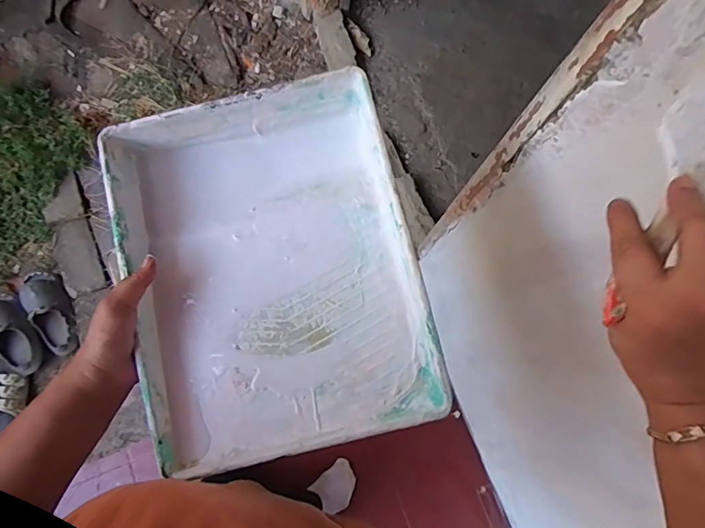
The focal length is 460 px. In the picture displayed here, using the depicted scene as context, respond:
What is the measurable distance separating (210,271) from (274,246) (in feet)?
0.24

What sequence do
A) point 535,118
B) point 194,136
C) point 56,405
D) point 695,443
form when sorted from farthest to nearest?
point 535,118
point 194,136
point 56,405
point 695,443

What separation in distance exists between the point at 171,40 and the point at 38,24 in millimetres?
335

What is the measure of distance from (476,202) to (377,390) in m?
0.45

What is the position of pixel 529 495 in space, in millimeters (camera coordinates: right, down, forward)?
(406, 530, 1066)

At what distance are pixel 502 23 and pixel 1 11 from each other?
4.692 ft

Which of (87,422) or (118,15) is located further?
(118,15)

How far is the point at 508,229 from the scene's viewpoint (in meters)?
0.72

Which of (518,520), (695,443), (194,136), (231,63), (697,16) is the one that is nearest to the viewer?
(695,443)

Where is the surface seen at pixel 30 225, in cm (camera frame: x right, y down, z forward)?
(-85.5, -10.2, 121.0)

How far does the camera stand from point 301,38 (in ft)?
4.57

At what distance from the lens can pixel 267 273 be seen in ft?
1.59

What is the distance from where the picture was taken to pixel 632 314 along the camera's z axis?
0.29m

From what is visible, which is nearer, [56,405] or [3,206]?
[56,405]

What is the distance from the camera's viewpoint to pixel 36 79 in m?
1.27

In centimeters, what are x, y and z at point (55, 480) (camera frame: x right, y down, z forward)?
(-26.5, 19.4, 40.7)

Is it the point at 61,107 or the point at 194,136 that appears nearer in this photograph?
the point at 194,136

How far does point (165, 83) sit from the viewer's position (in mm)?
1287

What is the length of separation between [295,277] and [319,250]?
3.9 cm

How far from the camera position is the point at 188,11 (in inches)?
51.87

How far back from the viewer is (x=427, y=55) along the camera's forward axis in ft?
4.45

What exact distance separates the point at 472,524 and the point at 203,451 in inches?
39.21

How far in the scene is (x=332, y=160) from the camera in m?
0.53
